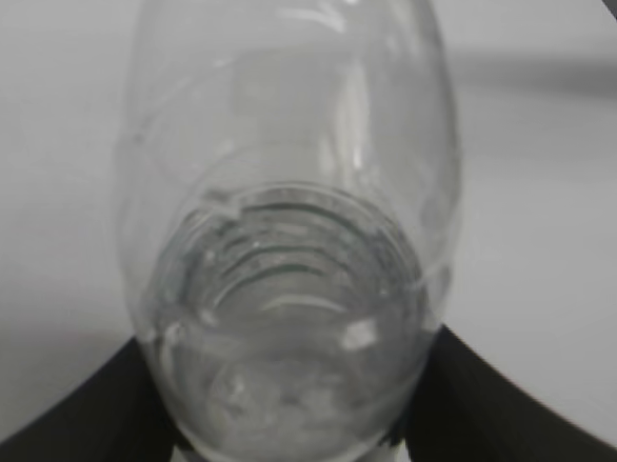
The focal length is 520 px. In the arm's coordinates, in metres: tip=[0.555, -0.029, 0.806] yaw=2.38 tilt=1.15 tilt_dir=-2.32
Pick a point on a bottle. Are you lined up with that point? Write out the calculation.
Bottle: pixel (287, 159)
Where the gripper would land, going straight down: (293, 435)
Error right in the image ≈ -0.002 m
Error up in the image ≈ 0.142 m
Image right, in the arm's axes = (cos(yaw), sin(yaw)) = (cos(2.38), sin(2.38)) = (-0.724, 0.690)
Image up, in the arm's axes = (-sin(yaw), cos(yaw)) = (-0.690, -0.724)
Move = error right · image right + error up · image up = -0.002 · (-0.724, 0.690) + 0.142 · (-0.690, -0.724) = (-0.097, -0.104) m
Target = tip + move = (0.555, -0.029) + (-0.097, -0.104) = (0.458, -0.133) m
Distance to move = √((-0.097)² + (-0.104)²) = 0.142 m
Lined up (within 0.02 m)? 0.142 ≥ 0.02, so no
